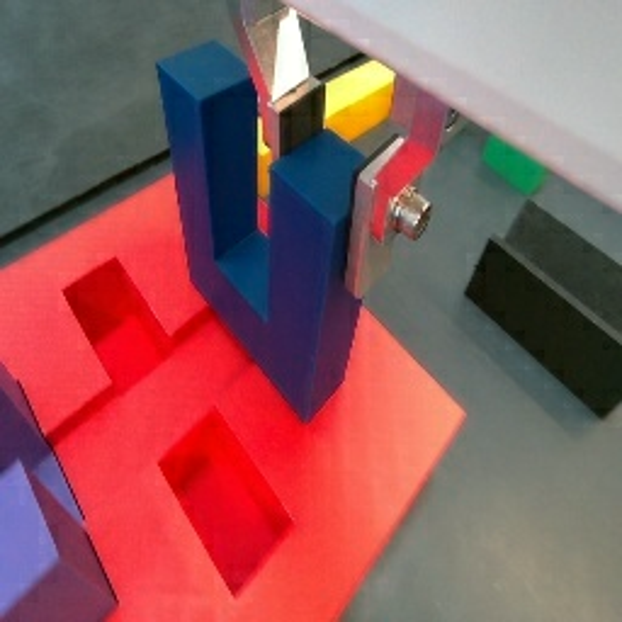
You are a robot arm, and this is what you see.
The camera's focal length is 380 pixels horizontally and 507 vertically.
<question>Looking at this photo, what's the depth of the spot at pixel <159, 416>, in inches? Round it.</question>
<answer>The spot at pixel <159, 416> sits about 8 inches away.</answer>
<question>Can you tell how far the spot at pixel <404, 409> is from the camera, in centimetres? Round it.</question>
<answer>The depth is 20 centimetres.</answer>
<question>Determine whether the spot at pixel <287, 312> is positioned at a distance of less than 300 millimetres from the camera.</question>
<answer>Yes.</answer>
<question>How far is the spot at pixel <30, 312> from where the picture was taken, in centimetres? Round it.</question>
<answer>I'd say 21 centimetres.</answer>
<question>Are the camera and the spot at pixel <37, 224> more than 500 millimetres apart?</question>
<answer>No.</answer>
